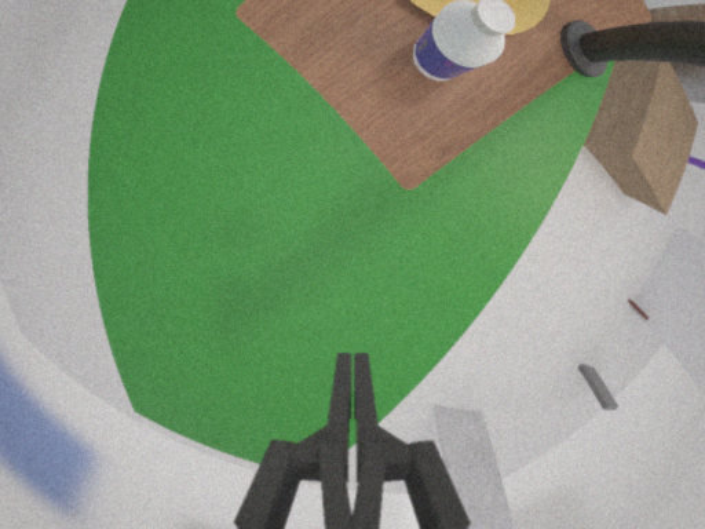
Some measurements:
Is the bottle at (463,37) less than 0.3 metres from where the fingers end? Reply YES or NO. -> YES.
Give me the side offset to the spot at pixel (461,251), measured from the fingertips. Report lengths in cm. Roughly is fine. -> I'd say 16 centimetres right.
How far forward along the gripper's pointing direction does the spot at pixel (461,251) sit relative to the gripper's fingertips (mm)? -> Roughly 265 millimetres ahead of the tips.
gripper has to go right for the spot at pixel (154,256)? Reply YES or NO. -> NO.
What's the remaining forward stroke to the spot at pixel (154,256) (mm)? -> About 272 millimetres, forward only.
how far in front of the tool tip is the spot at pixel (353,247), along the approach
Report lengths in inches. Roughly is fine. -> 11 inches or so.
